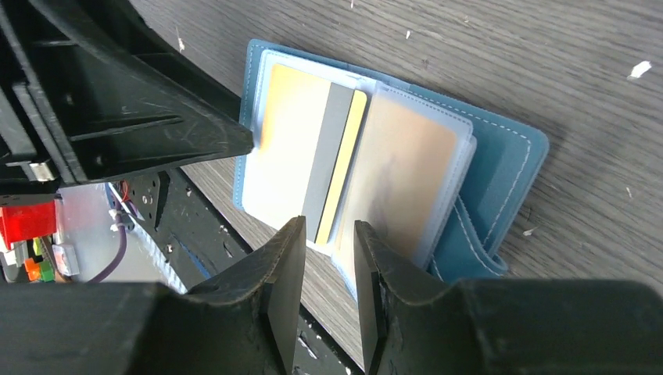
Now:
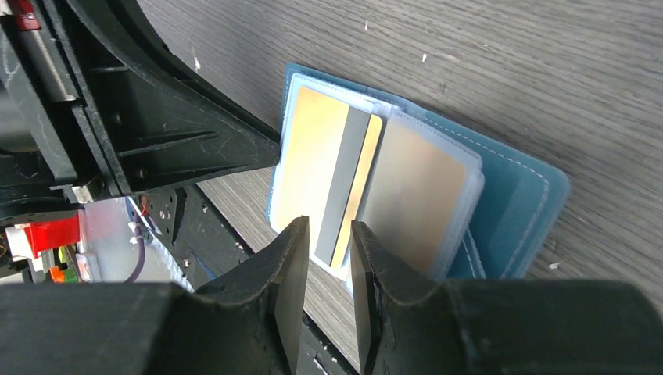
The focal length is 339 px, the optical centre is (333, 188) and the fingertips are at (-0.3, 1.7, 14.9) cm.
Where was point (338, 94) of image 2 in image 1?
[317, 71]
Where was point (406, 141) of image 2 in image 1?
[394, 114]
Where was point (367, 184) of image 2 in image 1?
[353, 159]
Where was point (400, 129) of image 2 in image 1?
[387, 103]
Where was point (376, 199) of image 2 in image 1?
[362, 173]
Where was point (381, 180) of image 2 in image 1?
[365, 152]
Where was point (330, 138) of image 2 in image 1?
[310, 116]
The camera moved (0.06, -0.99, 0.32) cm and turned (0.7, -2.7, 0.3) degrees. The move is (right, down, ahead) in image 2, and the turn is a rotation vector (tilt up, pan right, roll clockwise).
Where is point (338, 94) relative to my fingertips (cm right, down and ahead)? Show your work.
In image 1: (317, 71)
Lens distortion: small
Corrected for the turn = (317, 71) rotated by (-0.7, 2.7, -0.3) degrees = (332, 76)
Parallax in y = 76 - 94 = -18 px
Pixels from centre = 76 - 188 = -112 px
Depth = (focal length * move down - pixels from centre * move ahead) / parallax = (339 * (-0.99) - (-112) * 0.32) / (-18) = (-335.61 - (-35.84)) / (-18) = -299.77 / (-18) = 16.7 cm
Right of the camera = (x - centre x) * depth / focal length = (338 - 333) * 16.7 / 339 = 0.2 cm
Down from the camera = (y - centre y) * depth / focal length = (94 - 188) * 16.7 / 339 = -4.6 cm
From the fingertips = (right, down, depth) - fingertips = (0.2, -4.6, 16.7) - (-0.3, 1.7, 14.9) = (0.5, -6.3, 1.8) cm
Is that point where the fingertips would close? no
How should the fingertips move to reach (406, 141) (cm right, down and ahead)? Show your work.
In image 1: (394, 114)
Lens distortion: small
Corrected for the turn = (394, 114) rotated by (-0.7, 2.7, -0.3) degrees = (410, 117)
Parallax in y = 117 - 141 = -24 px
Pixels from centre = 117 - 188 = -71 px
Depth = (focal length * move down - pixels from centre * move ahead) / parallax = (339 * (-0.99) - (-71) * 0.32) / (-24) = (-335.61 - (-22.72)) / (-24) = -312.89 / (-24) = 13.0 cm
Right of the camera = (x - centre x) * depth / focal length = (406 - 333) * 13.0 / 339 = 2.8 cm
Down from the camera = (y - centre y) * depth / focal length = (141 - 188) * 13.0 / 339 = -1.8 cm
From the fingertips = (right, down, depth) - fingertips = (2.8, -1.8, 13.0) - (-0.3, 1.7, 14.9) = (3.1, -3.5, -1.9) cm
Is that point where the fingertips would close? no
